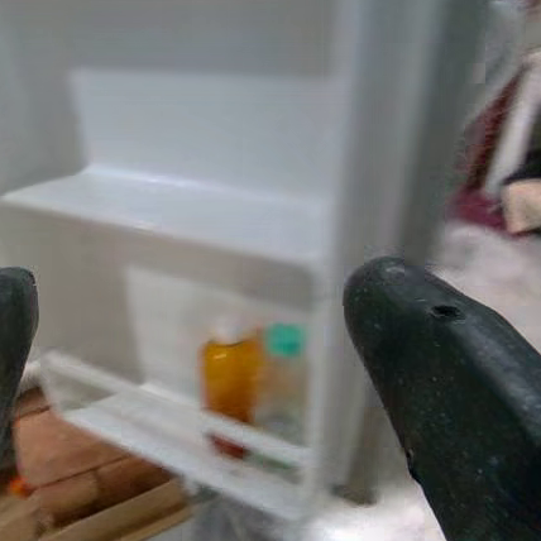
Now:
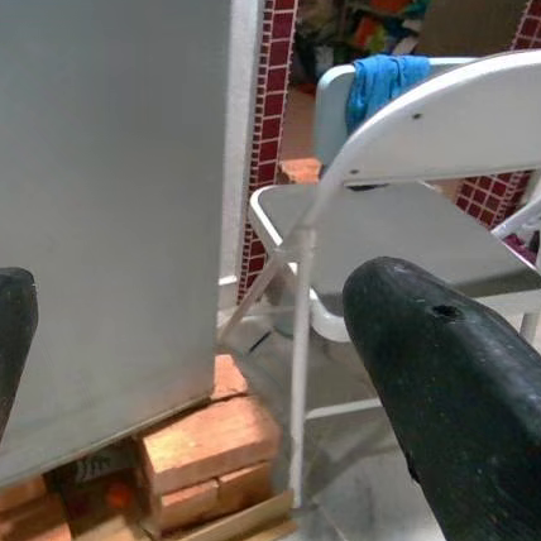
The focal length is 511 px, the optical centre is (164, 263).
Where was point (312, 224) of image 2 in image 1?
hidden
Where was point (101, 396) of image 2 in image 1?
out of view
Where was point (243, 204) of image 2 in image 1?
hidden
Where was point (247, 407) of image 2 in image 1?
hidden
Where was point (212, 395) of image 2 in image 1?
hidden
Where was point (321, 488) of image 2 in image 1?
hidden
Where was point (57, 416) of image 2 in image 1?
out of view
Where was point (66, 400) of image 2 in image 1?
out of view
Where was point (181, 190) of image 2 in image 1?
out of view
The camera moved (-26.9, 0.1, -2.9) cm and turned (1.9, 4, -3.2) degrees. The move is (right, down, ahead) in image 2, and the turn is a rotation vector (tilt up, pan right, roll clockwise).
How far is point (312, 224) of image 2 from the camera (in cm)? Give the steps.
Same point in image 1: hidden, so can't triangulate
Depth ≈ 70.4 cm
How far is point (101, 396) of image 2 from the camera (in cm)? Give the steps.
Same point in image 1: out of view, so can't triangulate
Depth ≈ 73.7 cm
